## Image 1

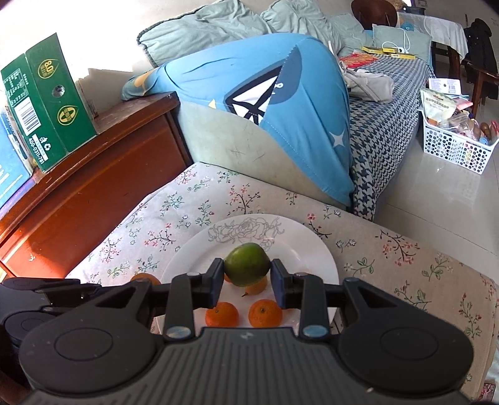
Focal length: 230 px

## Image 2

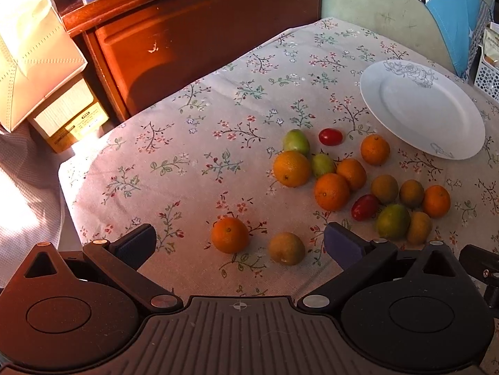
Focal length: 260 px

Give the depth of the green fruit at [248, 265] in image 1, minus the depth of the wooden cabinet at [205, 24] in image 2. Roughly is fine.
-201 mm.
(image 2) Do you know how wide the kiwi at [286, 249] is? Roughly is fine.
28 mm.
